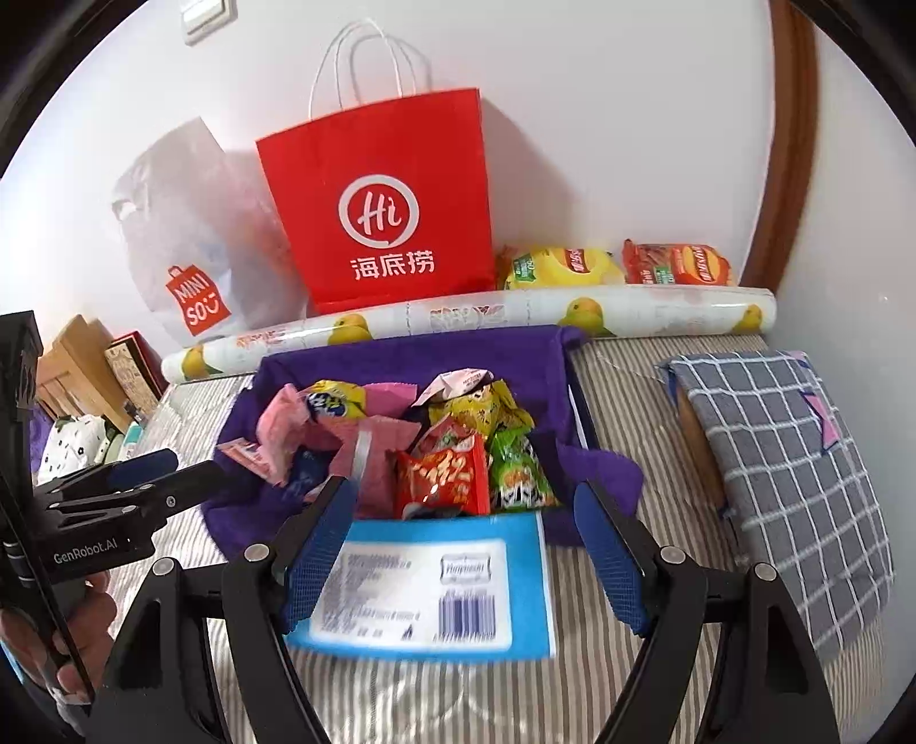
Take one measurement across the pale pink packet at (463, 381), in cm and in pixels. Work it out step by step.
Actual size ≈ 6.2 cm
Opposite edges: (422, 392), (492, 374)
Size in the image = √((492 − 422)² + (392 − 374)²) = 72 px
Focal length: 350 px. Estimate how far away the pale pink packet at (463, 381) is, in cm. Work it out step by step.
Distance = focal length × actual size / size in the image = 350 × 6.2 / 72 = 30.1 cm
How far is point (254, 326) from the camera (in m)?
0.38
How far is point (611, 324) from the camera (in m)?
0.35
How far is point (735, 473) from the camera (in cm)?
20.9
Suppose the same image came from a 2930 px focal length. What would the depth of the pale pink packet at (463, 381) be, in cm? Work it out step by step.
Distance = focal length × actual size / size in the image = 2930 × 6.2 / 72 = 252.3 cm
